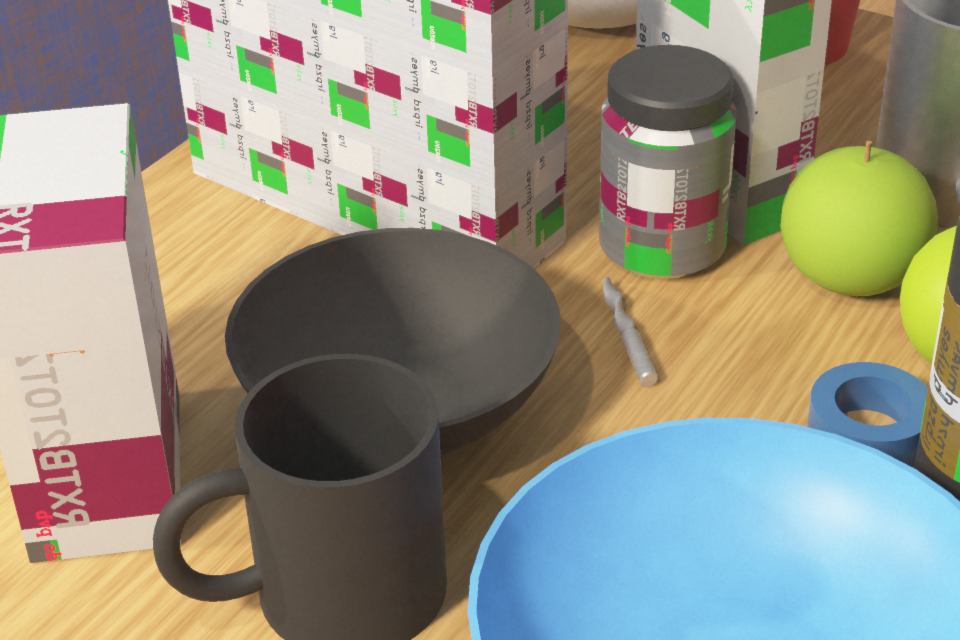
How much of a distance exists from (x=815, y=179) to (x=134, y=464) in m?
0.336

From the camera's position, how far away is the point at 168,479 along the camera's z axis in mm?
672

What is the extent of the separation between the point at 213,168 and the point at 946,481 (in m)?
0.425

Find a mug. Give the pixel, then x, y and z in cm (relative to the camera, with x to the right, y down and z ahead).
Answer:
(329,530), at (-5.3, 7.4, 60.5)

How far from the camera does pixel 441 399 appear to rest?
0.758m

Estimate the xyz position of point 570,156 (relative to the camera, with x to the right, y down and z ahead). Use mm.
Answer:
(48, -88, 921)

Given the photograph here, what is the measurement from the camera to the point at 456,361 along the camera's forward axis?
2.551 feet

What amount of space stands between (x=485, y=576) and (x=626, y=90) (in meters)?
0.261

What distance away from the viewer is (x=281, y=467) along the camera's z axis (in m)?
0.666

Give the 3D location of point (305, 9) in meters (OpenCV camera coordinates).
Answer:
(-0.081, -0.144, 0.796)

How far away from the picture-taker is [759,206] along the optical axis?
33.12 inches

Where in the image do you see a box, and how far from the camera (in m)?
(82, 337), 0.625 m

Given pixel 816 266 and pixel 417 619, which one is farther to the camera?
pixel 816 266

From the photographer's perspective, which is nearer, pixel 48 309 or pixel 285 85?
pixel 48 309

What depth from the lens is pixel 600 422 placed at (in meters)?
0.749

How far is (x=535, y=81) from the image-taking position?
77.7 cm

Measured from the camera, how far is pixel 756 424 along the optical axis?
2.221ft

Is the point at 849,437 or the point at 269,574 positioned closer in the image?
the point at 269,574

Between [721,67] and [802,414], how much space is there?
166 millimetres
